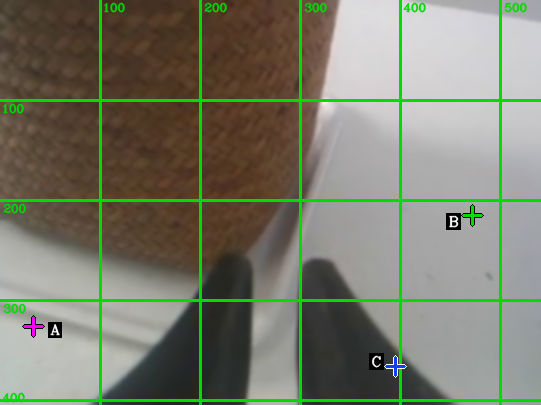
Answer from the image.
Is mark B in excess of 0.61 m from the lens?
no
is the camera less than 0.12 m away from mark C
yes
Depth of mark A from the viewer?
about 0.323 m
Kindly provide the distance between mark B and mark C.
about 0.349 m
